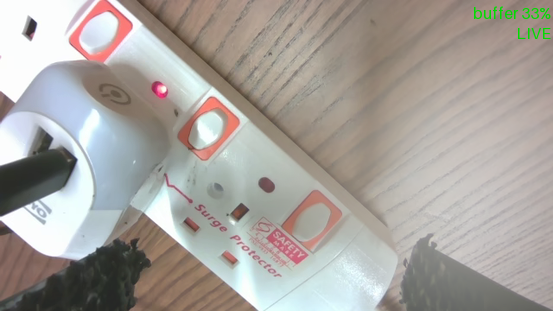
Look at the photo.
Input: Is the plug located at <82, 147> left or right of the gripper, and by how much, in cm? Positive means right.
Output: -5.4
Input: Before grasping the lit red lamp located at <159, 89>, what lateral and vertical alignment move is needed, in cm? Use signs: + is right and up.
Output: [-4.4, 4.9]
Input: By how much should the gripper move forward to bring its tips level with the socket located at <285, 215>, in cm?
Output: 2.0
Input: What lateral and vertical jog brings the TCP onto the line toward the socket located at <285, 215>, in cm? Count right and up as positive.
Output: [0.5, 0.2]
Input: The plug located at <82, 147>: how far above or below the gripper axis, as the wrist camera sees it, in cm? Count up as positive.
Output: 4.0
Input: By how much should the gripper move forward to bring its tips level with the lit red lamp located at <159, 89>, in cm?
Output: 3.5
